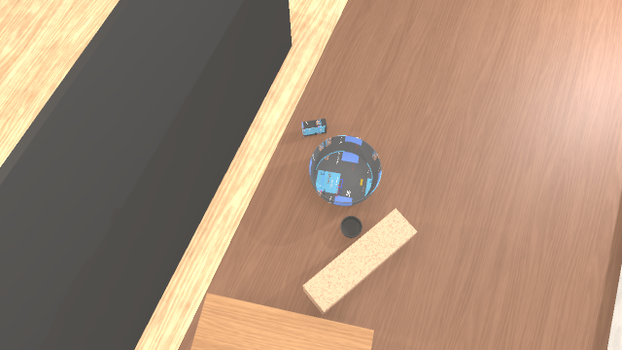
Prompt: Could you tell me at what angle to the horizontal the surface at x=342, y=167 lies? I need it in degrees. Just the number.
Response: 0

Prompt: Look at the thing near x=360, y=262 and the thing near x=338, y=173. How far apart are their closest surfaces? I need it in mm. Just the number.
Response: 55

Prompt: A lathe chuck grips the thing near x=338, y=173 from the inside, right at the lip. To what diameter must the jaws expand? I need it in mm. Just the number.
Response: 144

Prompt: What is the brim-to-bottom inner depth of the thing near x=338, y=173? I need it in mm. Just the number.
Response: 56

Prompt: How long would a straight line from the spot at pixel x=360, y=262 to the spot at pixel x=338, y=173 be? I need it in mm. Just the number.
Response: 222

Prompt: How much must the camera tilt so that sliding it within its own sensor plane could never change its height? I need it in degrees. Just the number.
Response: 21

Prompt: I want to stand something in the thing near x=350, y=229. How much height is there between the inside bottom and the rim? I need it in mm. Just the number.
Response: 14

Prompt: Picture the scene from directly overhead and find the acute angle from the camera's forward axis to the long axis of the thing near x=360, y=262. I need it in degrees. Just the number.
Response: 51

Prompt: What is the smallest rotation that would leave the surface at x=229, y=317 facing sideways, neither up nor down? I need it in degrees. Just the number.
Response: 90

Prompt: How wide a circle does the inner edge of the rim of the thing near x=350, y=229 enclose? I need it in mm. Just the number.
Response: 40

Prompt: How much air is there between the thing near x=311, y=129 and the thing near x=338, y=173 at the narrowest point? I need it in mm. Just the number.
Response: 42

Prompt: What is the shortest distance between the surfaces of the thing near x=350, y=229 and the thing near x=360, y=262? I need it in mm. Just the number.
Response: 14

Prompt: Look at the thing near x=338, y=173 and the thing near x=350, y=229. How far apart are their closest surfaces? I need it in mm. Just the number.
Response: 20

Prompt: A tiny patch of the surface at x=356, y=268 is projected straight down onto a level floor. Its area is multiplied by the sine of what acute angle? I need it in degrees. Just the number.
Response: 90

